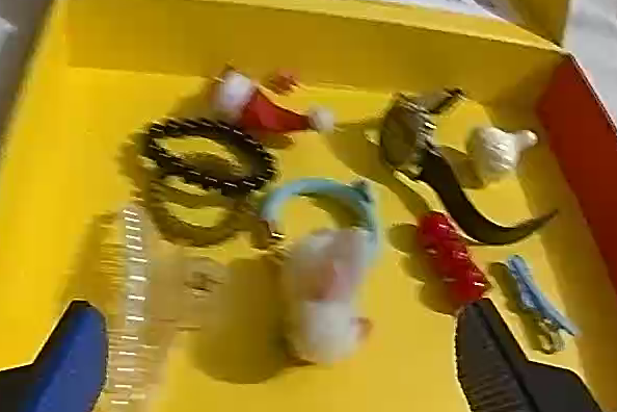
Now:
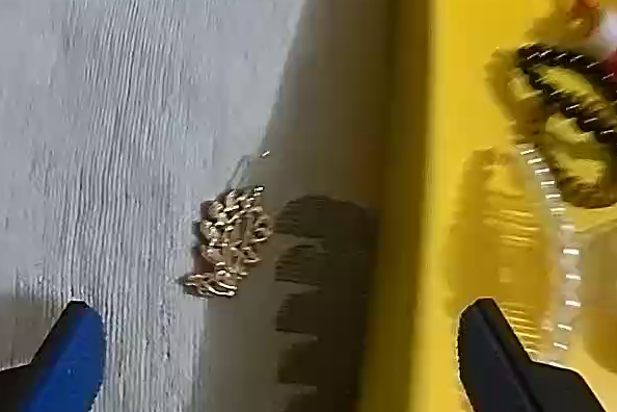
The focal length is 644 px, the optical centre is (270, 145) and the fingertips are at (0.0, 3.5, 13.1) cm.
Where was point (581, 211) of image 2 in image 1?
[193, 250]
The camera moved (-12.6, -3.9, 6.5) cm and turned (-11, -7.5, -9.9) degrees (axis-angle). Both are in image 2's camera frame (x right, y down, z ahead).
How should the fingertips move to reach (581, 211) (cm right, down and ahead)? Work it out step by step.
Match in image 1: (193, 250)
Lens distortion: too large to triangulate
Depth ≈ 24.1 cm
Right of the camera ≈ 12.7 cm
Down from the camera ≈ 2.7 cm
Offset = (right, down, depth) − fingertips = (12.7, 2.7, 24.1) − (0.0, 3.5, 13.1) = (12.7, -0.8, 11.0) cm
Is that point where the fingertips would close? no
